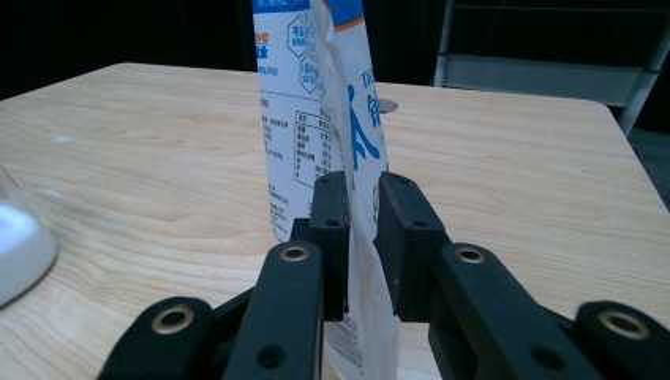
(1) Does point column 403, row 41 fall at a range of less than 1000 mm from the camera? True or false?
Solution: false
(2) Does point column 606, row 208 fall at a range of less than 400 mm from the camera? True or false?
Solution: true
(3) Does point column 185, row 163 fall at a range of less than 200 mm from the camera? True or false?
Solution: false
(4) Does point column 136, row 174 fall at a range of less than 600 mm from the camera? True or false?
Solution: true
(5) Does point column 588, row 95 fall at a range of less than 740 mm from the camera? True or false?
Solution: false
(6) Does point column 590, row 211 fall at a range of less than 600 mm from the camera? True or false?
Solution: true
